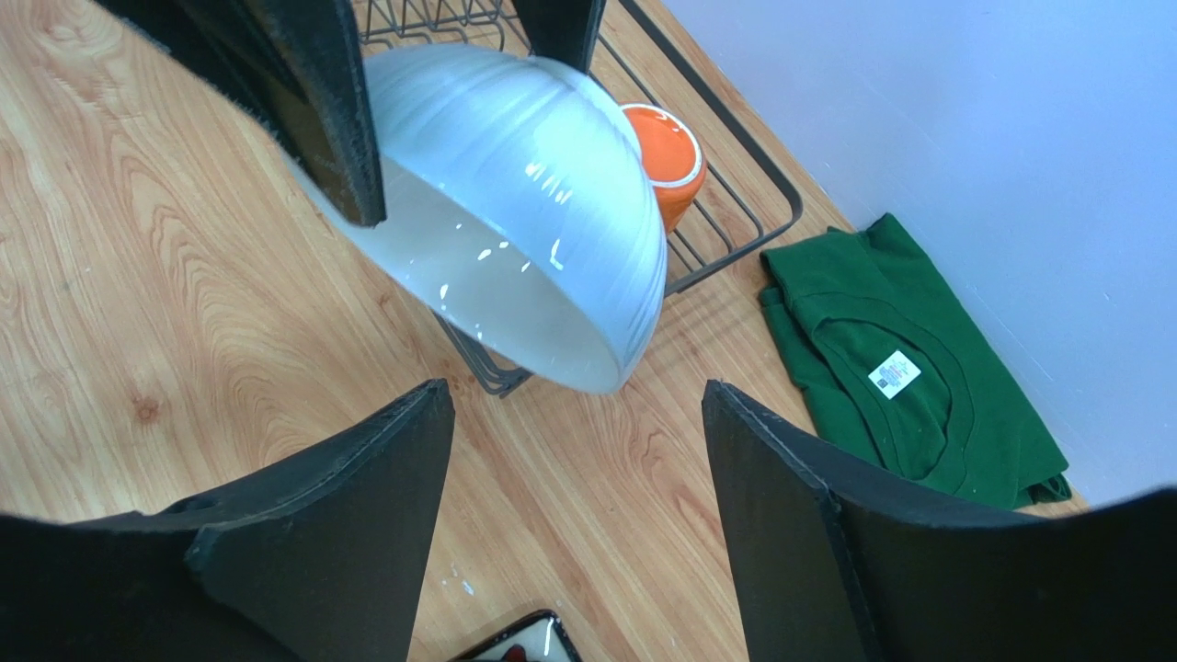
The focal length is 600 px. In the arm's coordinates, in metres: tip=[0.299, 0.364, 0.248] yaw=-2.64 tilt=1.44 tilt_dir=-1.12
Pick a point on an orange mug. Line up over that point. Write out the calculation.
Orange mug: pixel (672, 153)
Where the gripper would land: (443, 557)
Error right in the image ~ 0.102 m
Error up in the image ~ 0.235 m
Image right, in the arm's axes = (cos(yaw), sin(yaw)) = (cos(-2.64), sin(-2.64)) = (-0.877, -0.481)
Image up, in the arm's axes = (-sin(yaw), cos(yaw)) = (0.481, -0.877)
Move = error right * image right + error up * image up = 0.102 * (-0.877, -0.481) + 0.235 * (0.481, -0.877) = (0.024, -0.255) m
Goal = tip + move = (0.299, 0.364) + (0.024, -0.255) = (0.323, 0.109) m
Length of the move = sqrt(0.024**2 + (-0.255)**2) = 0.256 m
Lined up already (within 0.02 m)? 0.256 >= 0.02, so no
